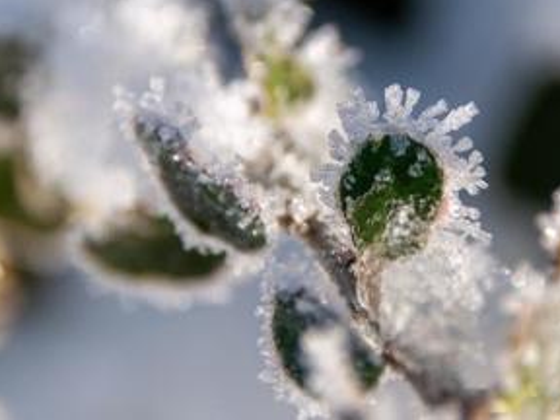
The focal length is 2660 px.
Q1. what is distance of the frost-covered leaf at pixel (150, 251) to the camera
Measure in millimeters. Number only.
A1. 245

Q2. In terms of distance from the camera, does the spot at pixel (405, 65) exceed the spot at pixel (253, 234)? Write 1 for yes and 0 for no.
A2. 1

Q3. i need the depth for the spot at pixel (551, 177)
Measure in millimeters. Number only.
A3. 332

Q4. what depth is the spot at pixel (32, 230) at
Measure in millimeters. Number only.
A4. 303

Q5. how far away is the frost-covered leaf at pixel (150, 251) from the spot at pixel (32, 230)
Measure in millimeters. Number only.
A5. 61

